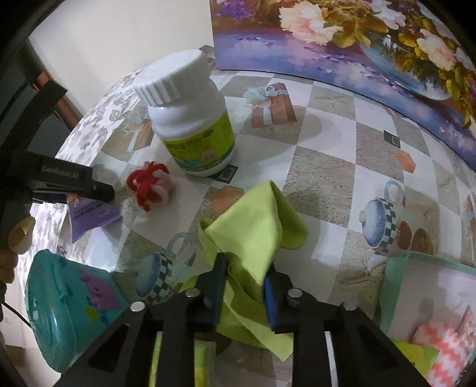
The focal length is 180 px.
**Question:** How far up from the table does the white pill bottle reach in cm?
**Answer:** 10.3 centimeters

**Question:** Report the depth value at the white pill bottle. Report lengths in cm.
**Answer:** 9.8 centimeters

